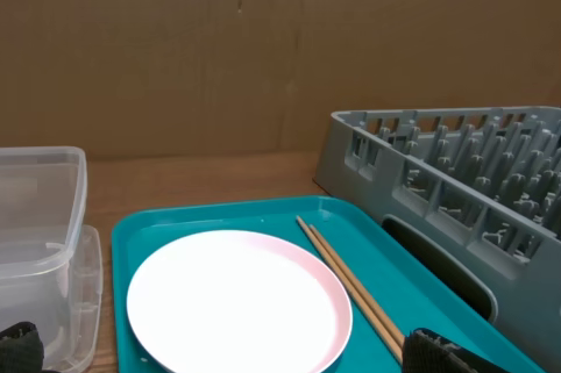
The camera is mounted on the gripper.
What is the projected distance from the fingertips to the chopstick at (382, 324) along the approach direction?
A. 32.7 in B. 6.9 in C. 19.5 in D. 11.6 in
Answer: B.
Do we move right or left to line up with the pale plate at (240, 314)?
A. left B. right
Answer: B.
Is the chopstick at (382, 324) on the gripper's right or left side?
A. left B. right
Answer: B.
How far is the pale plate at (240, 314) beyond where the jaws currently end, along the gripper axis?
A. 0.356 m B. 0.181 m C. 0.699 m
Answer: B.
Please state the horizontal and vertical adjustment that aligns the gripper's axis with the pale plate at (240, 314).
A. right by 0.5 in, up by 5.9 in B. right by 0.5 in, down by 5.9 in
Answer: B.
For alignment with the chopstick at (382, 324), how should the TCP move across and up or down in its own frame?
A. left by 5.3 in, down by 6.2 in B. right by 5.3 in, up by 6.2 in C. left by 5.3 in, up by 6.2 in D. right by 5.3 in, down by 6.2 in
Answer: D.
